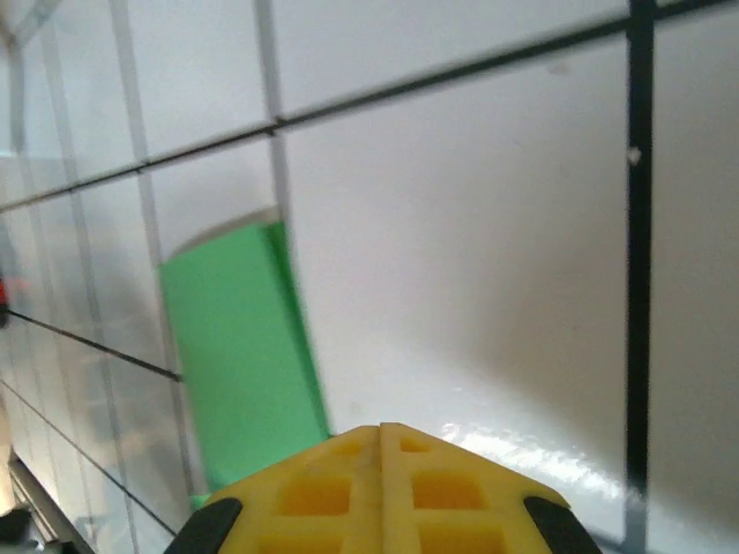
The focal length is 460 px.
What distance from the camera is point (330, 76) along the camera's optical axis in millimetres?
121

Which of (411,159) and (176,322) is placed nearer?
(411,159)

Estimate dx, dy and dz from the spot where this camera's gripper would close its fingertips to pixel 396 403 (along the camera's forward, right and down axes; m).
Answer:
(0.032, 0.005, -0.001)

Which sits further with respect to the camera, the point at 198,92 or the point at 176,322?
the point at 176,322

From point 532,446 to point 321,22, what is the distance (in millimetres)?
117

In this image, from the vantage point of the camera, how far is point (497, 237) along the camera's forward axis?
0.10 metres

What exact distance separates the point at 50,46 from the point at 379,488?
0.31 metres

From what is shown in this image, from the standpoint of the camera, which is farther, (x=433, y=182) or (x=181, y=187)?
(x=181, y=187)

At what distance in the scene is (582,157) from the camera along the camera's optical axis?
8.4 centimetres

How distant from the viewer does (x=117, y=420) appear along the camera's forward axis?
0.954 feet

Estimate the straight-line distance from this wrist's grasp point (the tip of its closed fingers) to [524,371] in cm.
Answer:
3.5

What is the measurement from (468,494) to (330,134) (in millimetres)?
95

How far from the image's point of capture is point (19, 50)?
29.3 centimetres

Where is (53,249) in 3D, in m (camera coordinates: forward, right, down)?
(0.319, -0.223, -0.023)

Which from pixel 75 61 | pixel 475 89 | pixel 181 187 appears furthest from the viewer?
pixel 75 61

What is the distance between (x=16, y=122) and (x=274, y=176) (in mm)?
296

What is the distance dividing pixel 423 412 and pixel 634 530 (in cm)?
5.1

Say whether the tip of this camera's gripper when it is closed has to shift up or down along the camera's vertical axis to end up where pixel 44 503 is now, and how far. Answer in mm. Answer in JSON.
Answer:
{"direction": "down", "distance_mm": 219}

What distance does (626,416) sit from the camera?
0.283 ft

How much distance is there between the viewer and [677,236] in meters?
0.08

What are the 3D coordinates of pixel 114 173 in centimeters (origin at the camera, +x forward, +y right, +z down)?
(22.7, -12.7, -5.4)

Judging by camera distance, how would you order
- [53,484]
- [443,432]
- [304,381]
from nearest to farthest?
[443,432] → [304,381] → [53,484]

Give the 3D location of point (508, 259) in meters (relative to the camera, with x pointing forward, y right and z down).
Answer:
(0.097, 0.030, -0.005)

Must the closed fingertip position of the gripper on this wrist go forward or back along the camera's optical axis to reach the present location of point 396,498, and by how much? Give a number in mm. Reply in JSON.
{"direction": "back", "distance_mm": 30}

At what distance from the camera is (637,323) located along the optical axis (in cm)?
8.2

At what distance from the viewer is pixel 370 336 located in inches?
5.02
